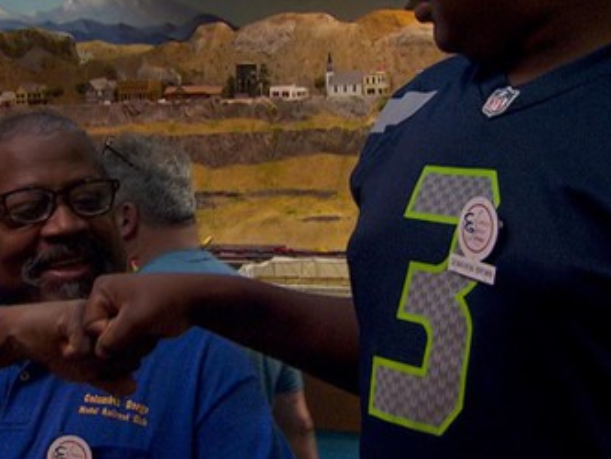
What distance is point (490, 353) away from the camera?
1496 mm

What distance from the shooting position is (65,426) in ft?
8.68

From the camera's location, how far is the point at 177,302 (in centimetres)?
189

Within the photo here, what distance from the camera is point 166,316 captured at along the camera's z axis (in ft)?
6.24

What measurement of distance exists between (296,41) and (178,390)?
543 centimetres

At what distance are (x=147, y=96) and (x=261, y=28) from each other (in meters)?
0.98

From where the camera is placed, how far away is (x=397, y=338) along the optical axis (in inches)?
63.5

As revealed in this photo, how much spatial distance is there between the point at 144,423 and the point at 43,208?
0.43 m

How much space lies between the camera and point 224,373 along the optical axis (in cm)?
275

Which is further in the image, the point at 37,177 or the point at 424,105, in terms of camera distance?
the point at 37,177

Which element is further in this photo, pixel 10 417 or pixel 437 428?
pixel 10 417

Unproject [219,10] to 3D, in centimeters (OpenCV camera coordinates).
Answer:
(-47, -121, 837)

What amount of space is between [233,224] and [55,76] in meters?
1.37

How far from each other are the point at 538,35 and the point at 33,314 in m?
0.85

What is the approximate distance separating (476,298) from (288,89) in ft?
19.8

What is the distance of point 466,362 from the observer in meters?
1.52

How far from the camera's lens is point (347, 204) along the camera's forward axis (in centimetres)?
687

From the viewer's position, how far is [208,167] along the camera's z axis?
7.09 meters

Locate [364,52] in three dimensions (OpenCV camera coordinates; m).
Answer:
(0.29, -0.87, 7.51)

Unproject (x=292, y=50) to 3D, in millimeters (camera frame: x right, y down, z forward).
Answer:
(-67, -928, 7913)
